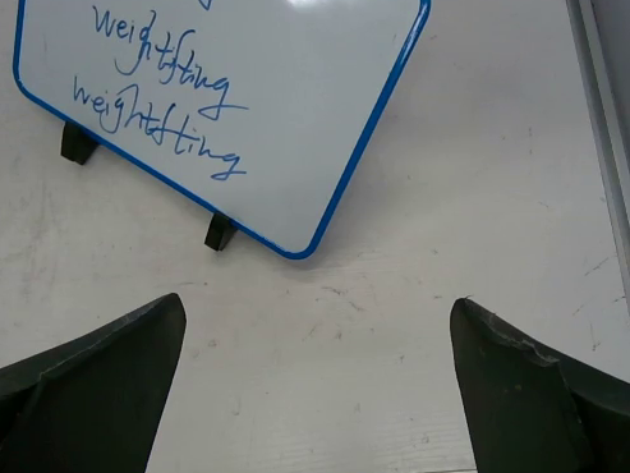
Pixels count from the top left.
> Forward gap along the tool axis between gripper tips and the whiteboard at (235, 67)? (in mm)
233
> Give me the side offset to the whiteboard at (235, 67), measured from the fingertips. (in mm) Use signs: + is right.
-64
